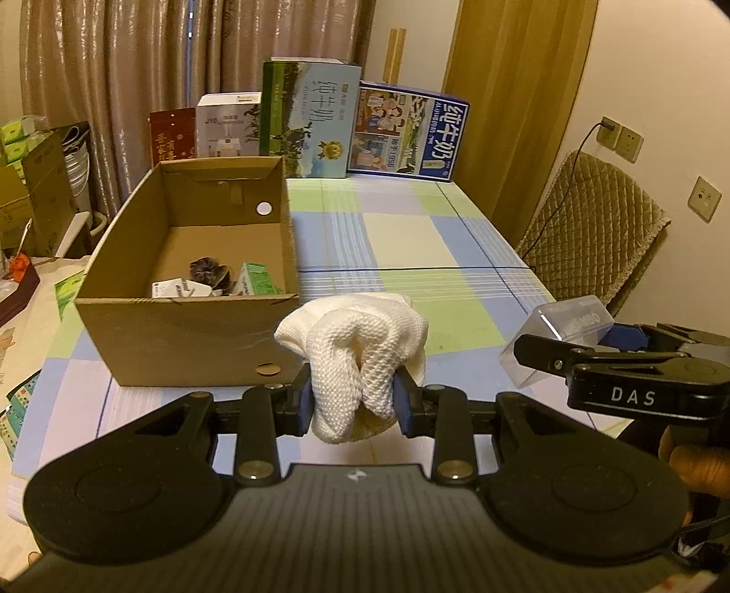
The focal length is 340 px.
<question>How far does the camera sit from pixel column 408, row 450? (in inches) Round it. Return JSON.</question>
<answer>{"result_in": 12}</answer>
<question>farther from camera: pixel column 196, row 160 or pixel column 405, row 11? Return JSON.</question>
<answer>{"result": "pixel column 405, row 11"}</answer>
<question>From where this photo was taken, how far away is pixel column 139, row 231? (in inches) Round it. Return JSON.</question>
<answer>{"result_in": 15}</answer>
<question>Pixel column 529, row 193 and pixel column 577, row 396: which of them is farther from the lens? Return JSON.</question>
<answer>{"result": "pixel column 529, row 193"}</answer>
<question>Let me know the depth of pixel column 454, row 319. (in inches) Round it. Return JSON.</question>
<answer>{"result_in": 18}</answer>
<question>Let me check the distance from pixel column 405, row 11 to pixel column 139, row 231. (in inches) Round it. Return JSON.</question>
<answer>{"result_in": 44}</answer>
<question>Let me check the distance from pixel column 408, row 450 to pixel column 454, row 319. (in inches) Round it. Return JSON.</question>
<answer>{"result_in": 9}</answer>
